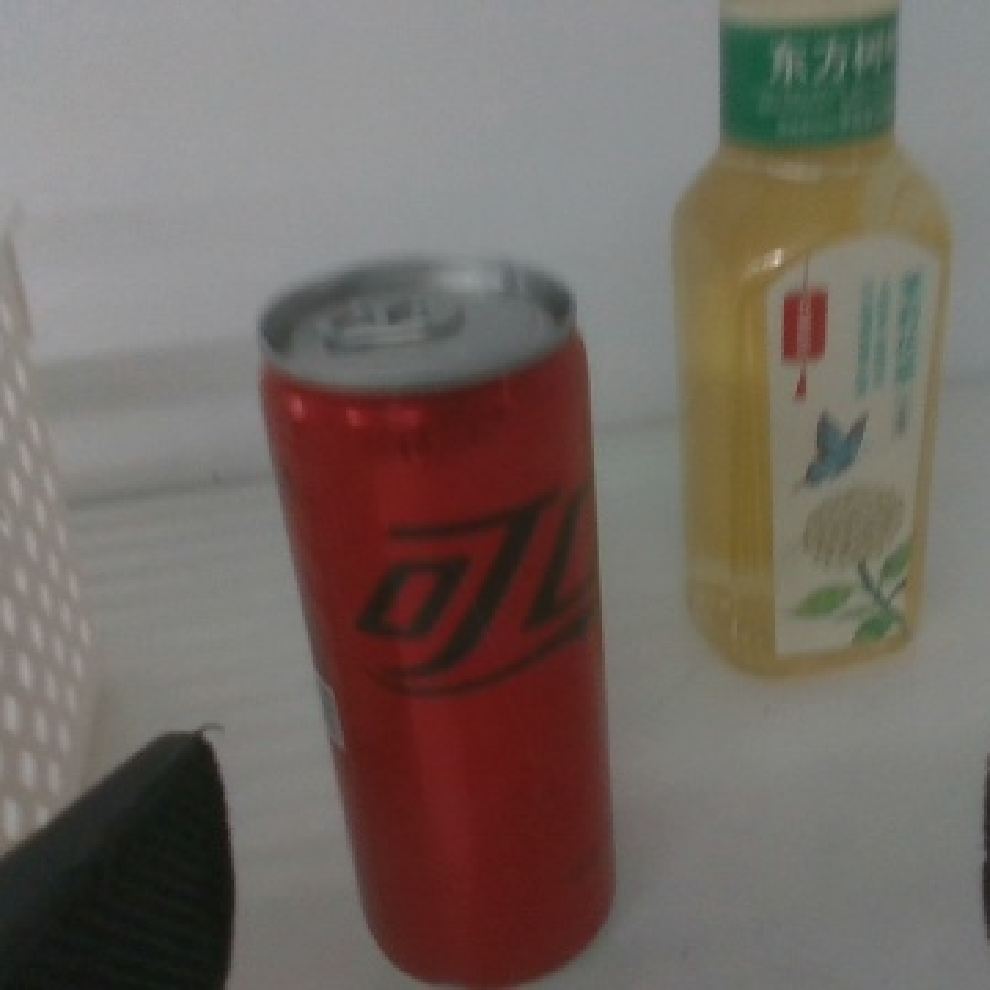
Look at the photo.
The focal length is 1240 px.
Which way, left or right, should the yellow juice bottle @ [820, 372] be dragged across the image to reach the can @ [444, 705]? Left.
Up or down in the image: which way must the can @ [444, 705] move to reach the yellow juice bottle @ [820, 372]? Up.
